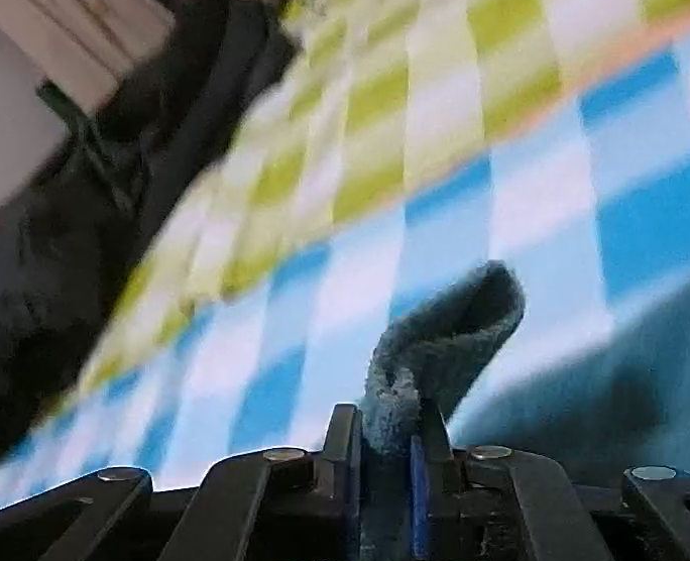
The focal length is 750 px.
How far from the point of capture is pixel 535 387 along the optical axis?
244 mm

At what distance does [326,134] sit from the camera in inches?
21.59

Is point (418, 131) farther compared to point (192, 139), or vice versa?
point (192, 139)

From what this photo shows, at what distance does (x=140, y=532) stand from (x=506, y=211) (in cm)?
28.5

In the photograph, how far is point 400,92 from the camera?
501 mm

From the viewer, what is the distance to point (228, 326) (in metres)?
0.482

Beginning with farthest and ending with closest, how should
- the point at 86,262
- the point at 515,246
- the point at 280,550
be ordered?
the point at 86,262, the point at 515,246, the point at 280,550

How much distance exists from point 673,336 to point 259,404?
9.29 inches

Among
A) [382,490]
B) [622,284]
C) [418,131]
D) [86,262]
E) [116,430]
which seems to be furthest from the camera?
[86,262]

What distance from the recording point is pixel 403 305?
0.356 m

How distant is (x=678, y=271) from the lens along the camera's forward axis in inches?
9.78

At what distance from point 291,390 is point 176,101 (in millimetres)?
481

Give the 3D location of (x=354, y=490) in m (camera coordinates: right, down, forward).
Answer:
(0.001, 0.028, 0.098)

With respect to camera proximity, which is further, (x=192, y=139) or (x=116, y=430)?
(x=192, y=139)

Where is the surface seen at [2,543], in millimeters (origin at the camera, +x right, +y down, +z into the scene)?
(-39, 30, 75)

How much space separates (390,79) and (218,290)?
0.631ft

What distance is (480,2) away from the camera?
498 mm

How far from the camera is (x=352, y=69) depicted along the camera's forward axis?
23.09 inches

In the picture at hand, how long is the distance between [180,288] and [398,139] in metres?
0.233

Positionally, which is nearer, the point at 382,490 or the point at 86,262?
the point at 382,490

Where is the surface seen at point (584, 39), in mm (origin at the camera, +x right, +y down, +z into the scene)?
(128, -129, 378)

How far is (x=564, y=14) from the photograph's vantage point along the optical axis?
0.407 meters

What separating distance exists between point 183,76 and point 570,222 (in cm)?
56.1
